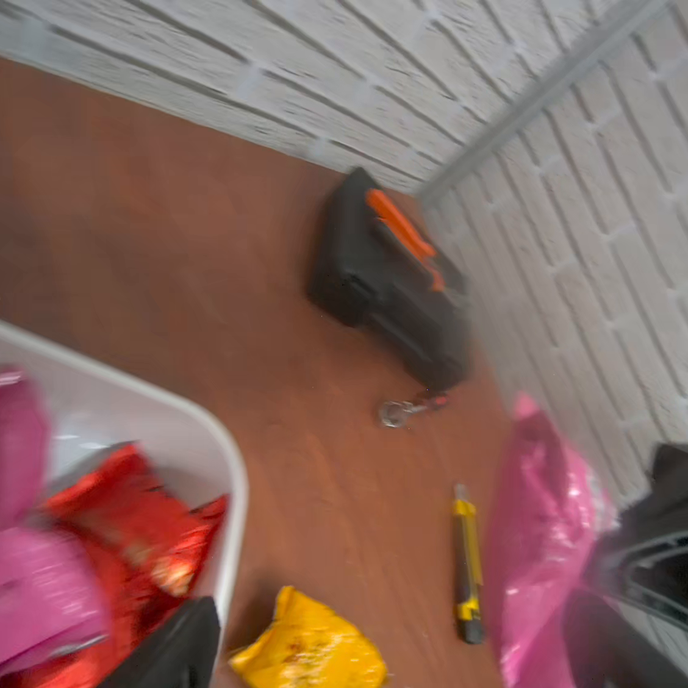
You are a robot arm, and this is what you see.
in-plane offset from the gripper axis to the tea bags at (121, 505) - Left: 0.149 metres / down: 0.073 metres
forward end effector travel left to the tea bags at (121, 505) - 0.104 metres
